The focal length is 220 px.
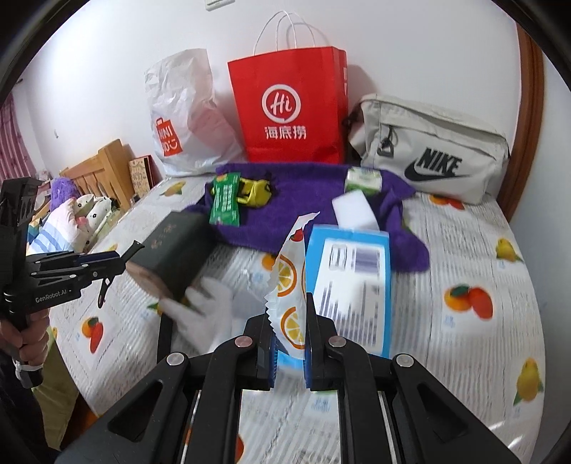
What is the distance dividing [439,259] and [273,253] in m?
0.242

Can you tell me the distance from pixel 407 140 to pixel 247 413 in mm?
470

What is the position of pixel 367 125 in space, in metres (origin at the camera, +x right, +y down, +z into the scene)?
(0.153, -0.233, 0.370)

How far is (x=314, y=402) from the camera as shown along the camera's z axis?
6.46 inches

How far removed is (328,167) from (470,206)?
0.324m

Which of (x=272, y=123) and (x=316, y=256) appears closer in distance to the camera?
(x=316, y=256)

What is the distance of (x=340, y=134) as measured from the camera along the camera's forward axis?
1.323 ft

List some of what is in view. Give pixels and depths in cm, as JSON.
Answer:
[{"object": "snack packet", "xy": [289, 271], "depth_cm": 9.6}]

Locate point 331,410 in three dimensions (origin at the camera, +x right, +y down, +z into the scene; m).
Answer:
(0.038, 0.154, 0.156)

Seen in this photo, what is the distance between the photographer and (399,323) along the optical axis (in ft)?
0.690

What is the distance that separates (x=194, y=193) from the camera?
460mm

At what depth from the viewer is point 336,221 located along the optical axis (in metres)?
0.328

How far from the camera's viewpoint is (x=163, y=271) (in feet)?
0.747

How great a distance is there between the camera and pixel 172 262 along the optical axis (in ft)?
0.785

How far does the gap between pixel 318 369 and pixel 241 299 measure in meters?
0.202

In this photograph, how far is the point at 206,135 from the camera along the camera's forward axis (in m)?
0.432

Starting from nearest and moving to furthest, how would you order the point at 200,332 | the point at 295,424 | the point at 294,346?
the point at 294,346
the point at 295,424
the point at 200,332

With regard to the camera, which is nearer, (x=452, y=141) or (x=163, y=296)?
(x=163, y=296)
